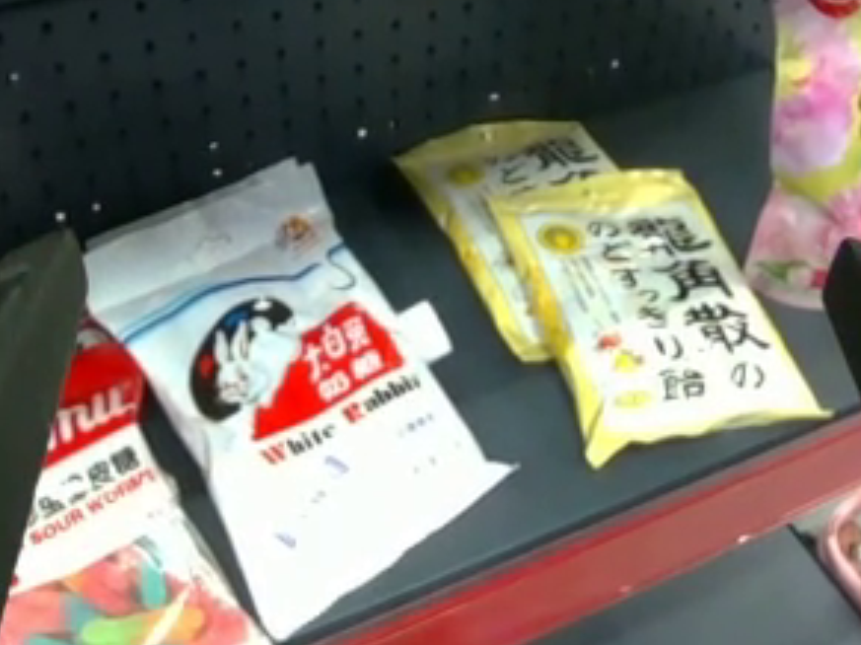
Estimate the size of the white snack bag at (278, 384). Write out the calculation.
Physical span ≈ 21.5 cm
Edges: (167, 213), (393, 559)
Apparent span = sqrt((393 - 167)^2 + (559 - 213)^2) = 413 px
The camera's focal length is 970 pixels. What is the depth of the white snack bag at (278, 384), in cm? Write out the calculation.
Depth = focal length * physical span / apparent span = 970 * 21.5 / 413 = 50.5 cm
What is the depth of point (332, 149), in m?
0.626
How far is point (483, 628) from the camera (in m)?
0.471
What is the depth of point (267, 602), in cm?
43.6
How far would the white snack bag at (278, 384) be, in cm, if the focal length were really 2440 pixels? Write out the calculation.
Depth = focal length * physical span / apparent span = 2440 * 21.5 / 413 = 127.0 cm
